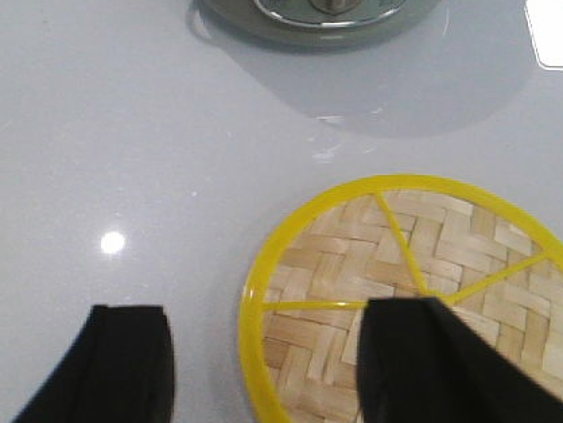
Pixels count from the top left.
The camera is separated from the spot at pixel 424,408 by 0.090 m.
The depth of the spot at pixel 367,66 exceeds that of the spot at pixel 24,319 by 0.125 m.
The depth of the spot at pixel 380,123 is 0.514 m.
